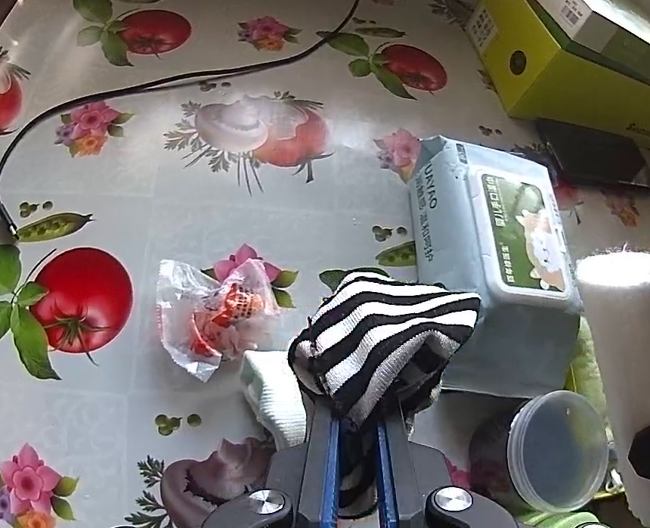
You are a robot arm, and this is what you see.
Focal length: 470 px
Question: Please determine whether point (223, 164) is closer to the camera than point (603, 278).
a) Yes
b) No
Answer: b

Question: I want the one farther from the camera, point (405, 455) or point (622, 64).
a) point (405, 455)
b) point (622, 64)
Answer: b

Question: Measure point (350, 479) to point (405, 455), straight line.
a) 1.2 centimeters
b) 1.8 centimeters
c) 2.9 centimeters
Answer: c

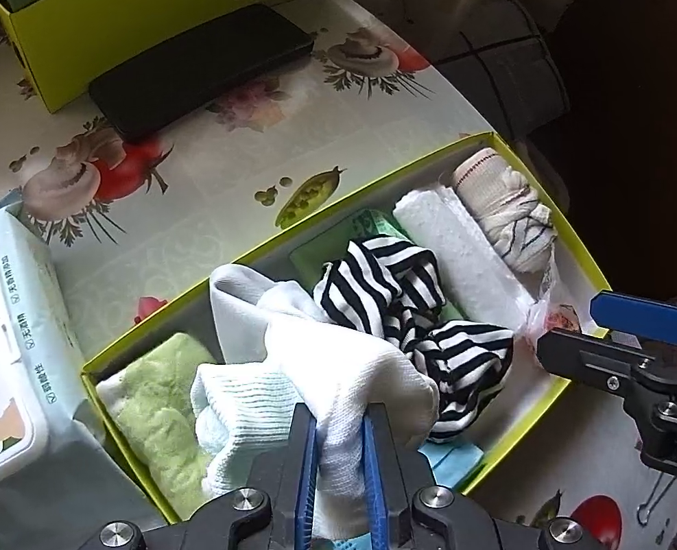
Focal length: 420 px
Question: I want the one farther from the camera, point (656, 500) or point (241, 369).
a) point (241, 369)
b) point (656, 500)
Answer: b

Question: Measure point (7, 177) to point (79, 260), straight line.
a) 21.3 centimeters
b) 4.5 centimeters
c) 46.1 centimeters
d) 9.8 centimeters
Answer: d

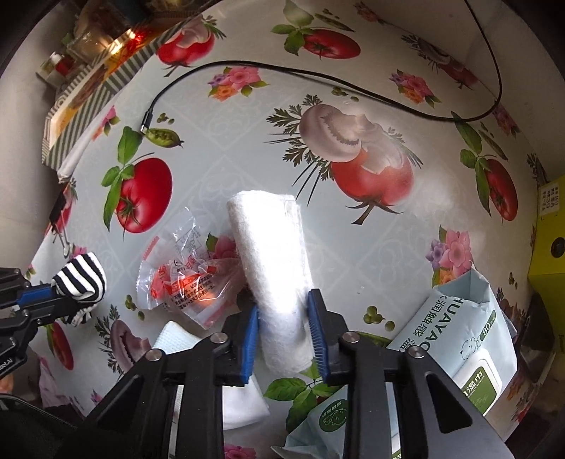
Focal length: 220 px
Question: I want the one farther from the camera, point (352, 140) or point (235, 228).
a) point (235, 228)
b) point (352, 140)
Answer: b

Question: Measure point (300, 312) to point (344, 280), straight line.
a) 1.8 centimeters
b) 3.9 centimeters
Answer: b

